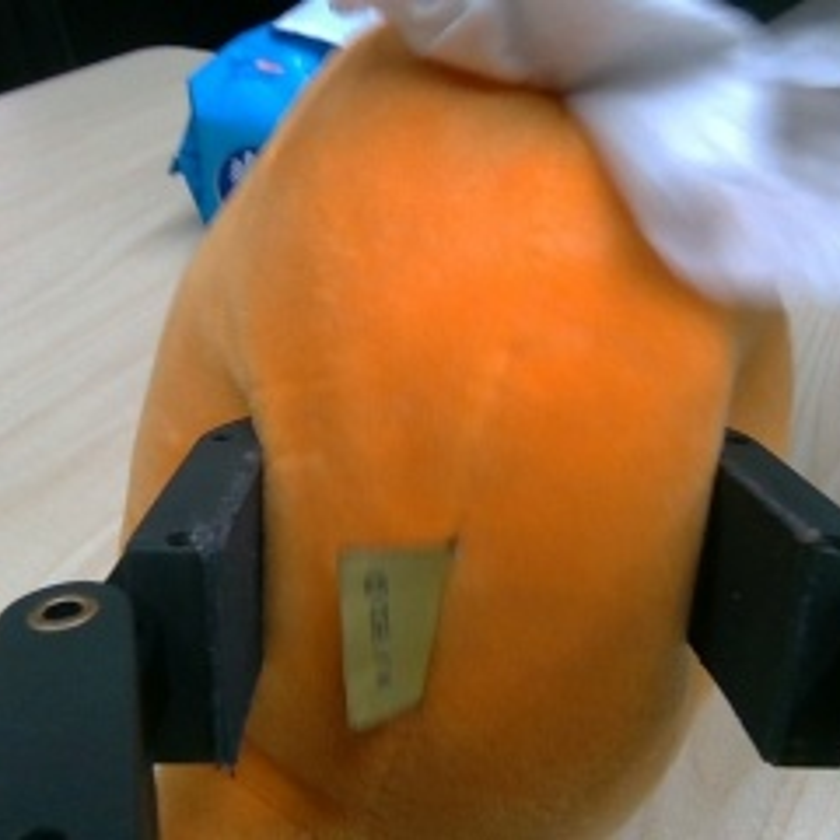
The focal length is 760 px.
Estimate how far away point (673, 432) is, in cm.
7.9
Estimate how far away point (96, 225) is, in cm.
35.2
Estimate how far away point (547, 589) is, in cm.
7.7
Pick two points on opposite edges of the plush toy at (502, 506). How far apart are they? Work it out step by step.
Actual span ≈ 7.8 cm
Opposite edges: (151, 390), (696, 571)
Apparent span = sqrt((696 - 151)^2 + (571 - 390)^2) = 574 px
